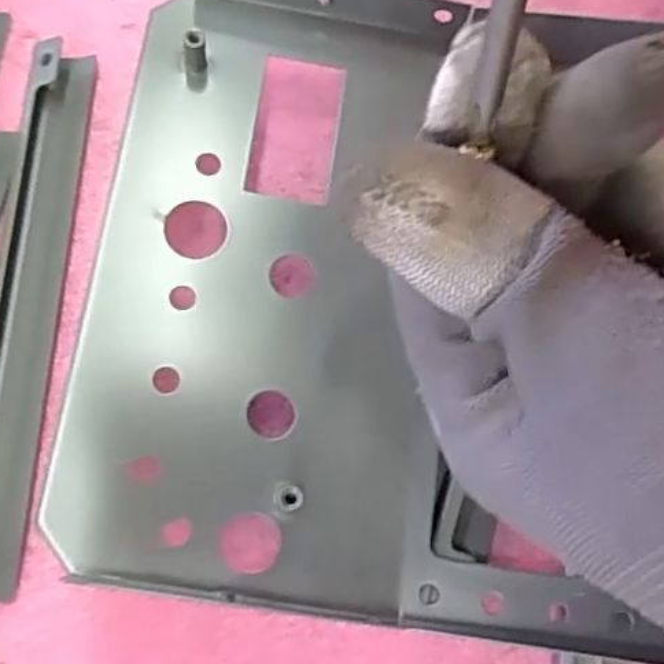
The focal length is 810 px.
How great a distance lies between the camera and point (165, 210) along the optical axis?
19.7 cm

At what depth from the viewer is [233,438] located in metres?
0.184

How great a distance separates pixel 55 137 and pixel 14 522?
107 millimetres

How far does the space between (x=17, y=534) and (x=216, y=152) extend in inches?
4.20

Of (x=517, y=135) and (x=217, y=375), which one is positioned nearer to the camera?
(x=517, y=135)

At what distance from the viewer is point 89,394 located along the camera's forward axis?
18.1cm

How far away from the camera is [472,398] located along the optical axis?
0.149 meters

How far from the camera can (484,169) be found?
0.132m

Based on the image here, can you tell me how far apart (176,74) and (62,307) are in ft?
0.222

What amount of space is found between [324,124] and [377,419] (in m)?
0.088

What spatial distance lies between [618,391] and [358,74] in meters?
0.126

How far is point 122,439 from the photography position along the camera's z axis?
0.592 ft

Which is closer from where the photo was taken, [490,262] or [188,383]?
[490,262]

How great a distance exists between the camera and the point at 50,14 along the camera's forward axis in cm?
23.7

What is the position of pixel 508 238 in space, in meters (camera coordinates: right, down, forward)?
(0.028, -0.015, 0.129)

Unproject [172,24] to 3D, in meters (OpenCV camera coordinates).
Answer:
(-0.041, -0.079, 0.209)

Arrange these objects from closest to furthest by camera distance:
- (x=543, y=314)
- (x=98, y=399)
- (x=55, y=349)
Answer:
1. (x=543, y=314)
2. (x=98, y=399)
3. (x=55, y=349)

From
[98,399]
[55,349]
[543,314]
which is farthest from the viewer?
[55,349]

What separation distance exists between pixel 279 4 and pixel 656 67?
0.121 metres

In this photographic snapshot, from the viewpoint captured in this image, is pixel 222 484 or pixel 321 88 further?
pixel 321 88

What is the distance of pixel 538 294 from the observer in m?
0.124

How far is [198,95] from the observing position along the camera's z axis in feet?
0.675

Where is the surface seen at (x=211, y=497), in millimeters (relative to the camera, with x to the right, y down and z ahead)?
(-27, 37, 181)
